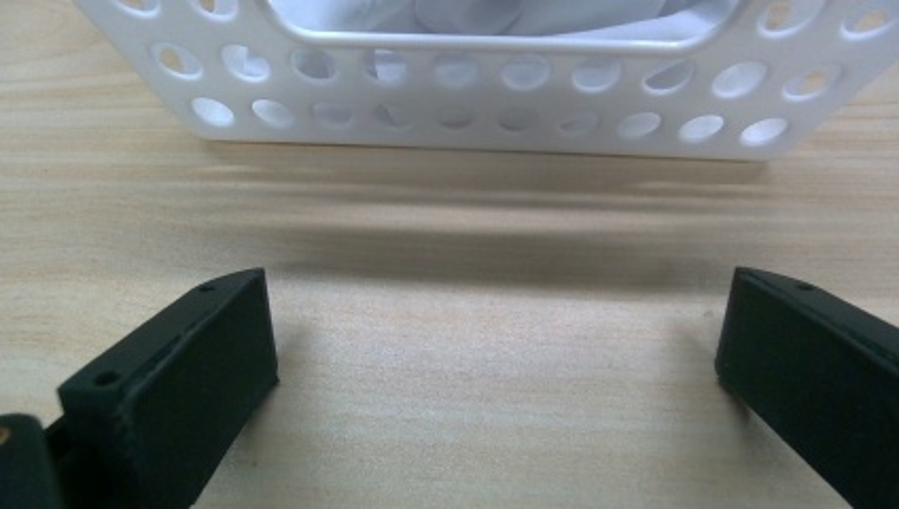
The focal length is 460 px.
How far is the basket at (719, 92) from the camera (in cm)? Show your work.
True size ≈ 14.7 cm
Edges: (147, 80), (868, 80)
Size in pixels = 868 - 147 = 721 px
Distance from the camera = focal length * true size / size in pixels = 460 * 14.7 / 721 = 9.4 cm
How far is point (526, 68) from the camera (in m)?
0.090
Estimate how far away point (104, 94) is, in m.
0.131
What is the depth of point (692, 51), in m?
0.084
